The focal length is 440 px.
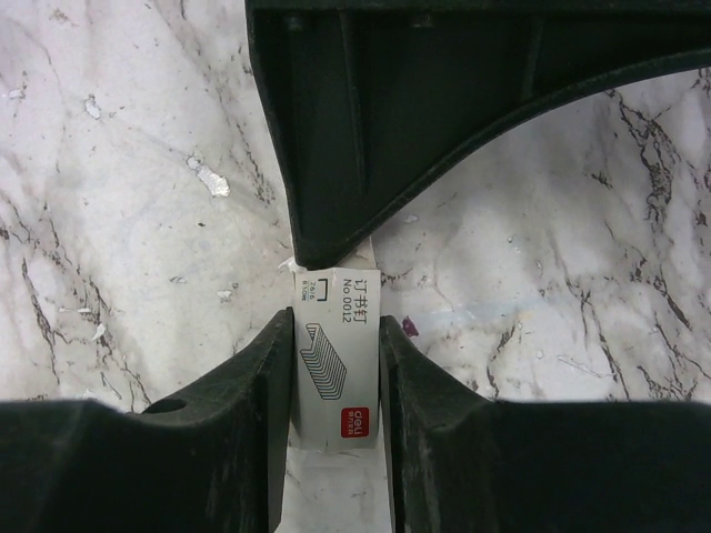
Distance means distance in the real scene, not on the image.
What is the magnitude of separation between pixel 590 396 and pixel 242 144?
15.2cm

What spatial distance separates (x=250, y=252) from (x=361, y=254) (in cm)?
4.2

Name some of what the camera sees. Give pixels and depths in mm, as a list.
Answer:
- small white staple box (336, 366): 130 mm

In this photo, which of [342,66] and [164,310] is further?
[164,310]

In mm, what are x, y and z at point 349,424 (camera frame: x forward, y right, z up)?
(129, -3, -46)

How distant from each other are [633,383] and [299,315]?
0.383 feet

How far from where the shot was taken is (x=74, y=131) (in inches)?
6.34

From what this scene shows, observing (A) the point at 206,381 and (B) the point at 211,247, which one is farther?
(B) the point at 211,247

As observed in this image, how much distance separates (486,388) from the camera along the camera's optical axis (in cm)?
15.1

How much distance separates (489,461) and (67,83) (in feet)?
0.635

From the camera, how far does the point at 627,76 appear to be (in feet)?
0.270

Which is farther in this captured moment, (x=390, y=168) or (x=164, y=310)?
(x=164, y=310)

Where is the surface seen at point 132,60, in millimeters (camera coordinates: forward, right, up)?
(160, -84, 78)

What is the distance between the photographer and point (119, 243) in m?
0.159

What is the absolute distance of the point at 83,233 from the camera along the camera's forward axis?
0.160m

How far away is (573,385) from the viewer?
0.491 feet

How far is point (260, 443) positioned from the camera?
0.274ft

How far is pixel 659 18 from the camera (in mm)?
78
